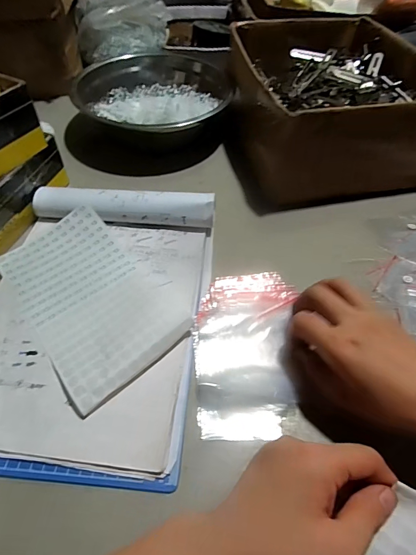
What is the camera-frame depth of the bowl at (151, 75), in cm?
58.0
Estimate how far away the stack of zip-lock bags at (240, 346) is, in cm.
34.6
